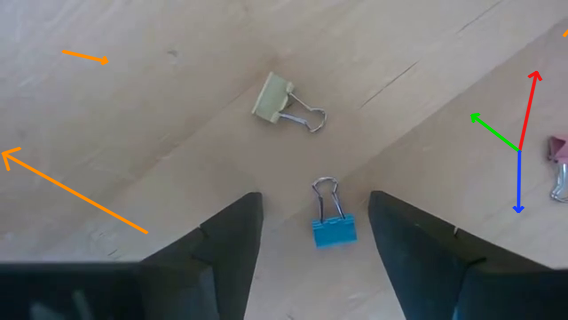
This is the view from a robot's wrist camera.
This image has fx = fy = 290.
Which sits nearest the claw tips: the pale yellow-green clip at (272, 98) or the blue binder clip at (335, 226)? the blue binder clip
